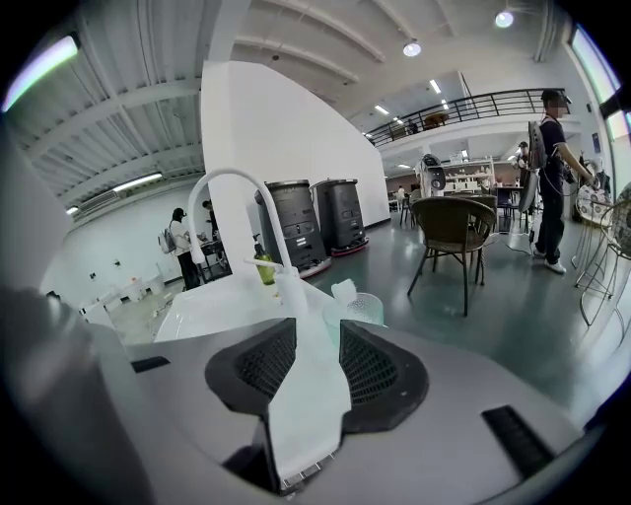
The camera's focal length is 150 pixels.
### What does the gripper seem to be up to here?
It seems to be holding or reaching for something white by the sink faucet, though the exact task isn't clear.

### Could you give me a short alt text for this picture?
Fisheye view from a gripper in a large white-walled hall, with people standing in the background.

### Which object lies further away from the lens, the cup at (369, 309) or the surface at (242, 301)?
surface at (242, 301)

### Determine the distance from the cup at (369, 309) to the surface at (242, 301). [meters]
0.45

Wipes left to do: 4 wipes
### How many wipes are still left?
4 wipes

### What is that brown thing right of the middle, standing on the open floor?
It's a chair with a brown back and thin dark legs.

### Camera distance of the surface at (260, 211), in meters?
1.42

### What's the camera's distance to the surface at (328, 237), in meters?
2.05

